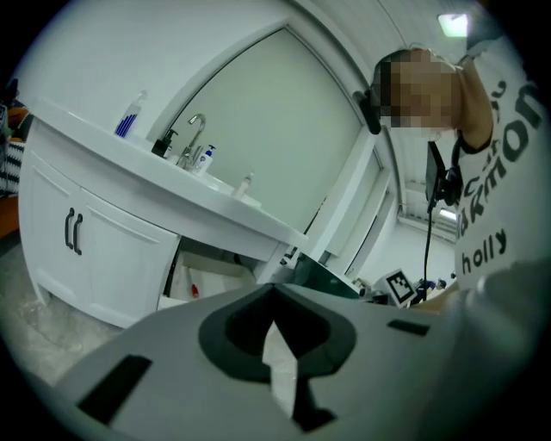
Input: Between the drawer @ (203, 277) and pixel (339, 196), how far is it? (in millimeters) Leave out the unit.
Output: 1434
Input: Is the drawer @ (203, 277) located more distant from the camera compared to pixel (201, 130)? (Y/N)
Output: N
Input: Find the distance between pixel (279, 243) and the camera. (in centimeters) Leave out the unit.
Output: 44.0
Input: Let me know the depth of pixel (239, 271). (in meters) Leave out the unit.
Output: 0.463
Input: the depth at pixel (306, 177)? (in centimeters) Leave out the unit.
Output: 124.4
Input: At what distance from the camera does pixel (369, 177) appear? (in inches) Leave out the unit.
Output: 71.5
